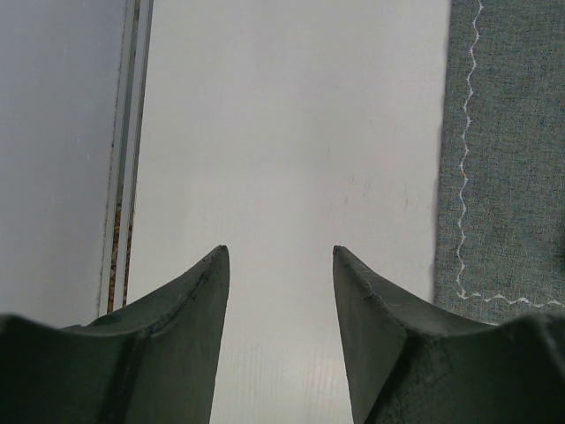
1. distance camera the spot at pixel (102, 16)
The camera is 0.355 metres from the spot at pixel (102, 16).
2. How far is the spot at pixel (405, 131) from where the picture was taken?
The depth is 0.283 metres.
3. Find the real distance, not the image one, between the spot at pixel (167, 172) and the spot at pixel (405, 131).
Roughly 0.217 metres in a straight line.
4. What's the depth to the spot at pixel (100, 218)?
Estimated at 0.376 metres.
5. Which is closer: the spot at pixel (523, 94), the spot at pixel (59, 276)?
That's the spot at pixel (523, 94).
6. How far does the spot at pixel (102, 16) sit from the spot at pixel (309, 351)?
0.392 metres
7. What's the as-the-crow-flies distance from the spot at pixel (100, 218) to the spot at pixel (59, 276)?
My estimate is 0.073 metres.
